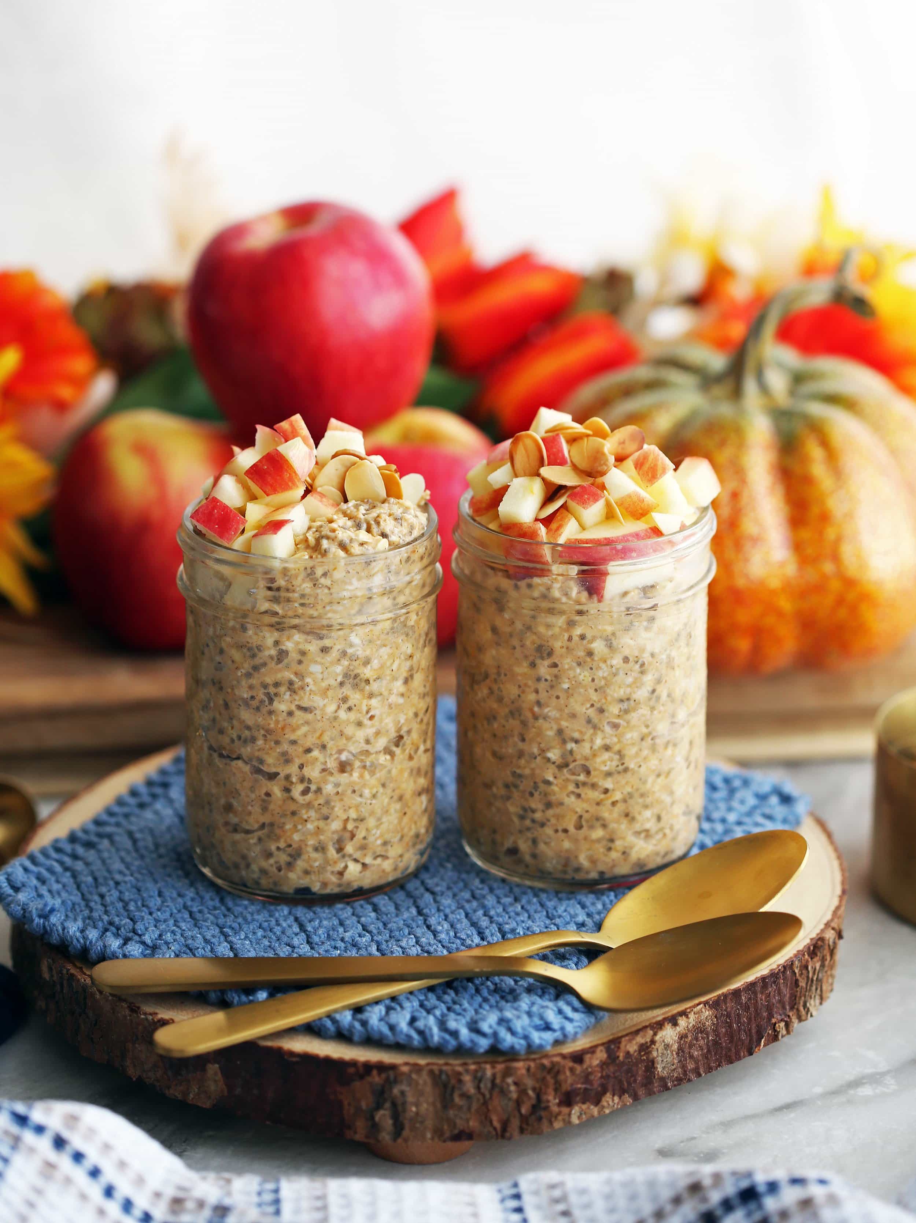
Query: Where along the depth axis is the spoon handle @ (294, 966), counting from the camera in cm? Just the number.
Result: 57.1
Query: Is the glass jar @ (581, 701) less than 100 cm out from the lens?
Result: yes
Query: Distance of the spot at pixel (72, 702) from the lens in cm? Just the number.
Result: 75.2
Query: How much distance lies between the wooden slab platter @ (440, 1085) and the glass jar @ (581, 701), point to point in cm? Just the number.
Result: 11.3
